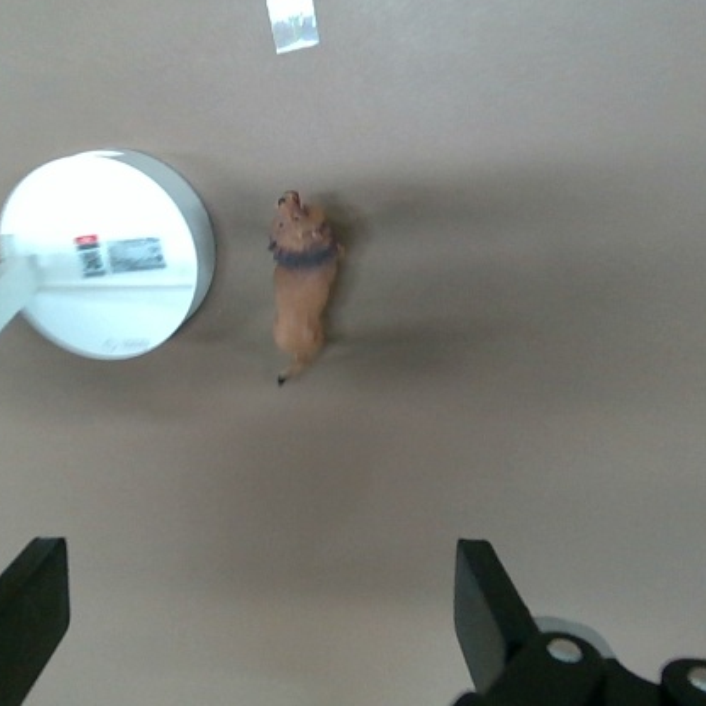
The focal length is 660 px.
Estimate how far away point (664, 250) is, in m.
0.352
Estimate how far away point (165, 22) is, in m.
0.353
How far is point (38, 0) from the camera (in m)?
0.359
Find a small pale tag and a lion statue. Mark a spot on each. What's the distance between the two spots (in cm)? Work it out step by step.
Small pale tag: pixel (294, 16), depth ≈ 34.2 cm
Lion statue: pixel (301, 289), depth ≈ 32.9 cm
Offset in the image plane ≈ 14.3 cm
Depth offset = 34.2 - 32.9 = 1.3 cm
Straight-line distance = √(offset in the image plane² + depth offset²) = √(14.3² + 1.3²) = 14.4 cm
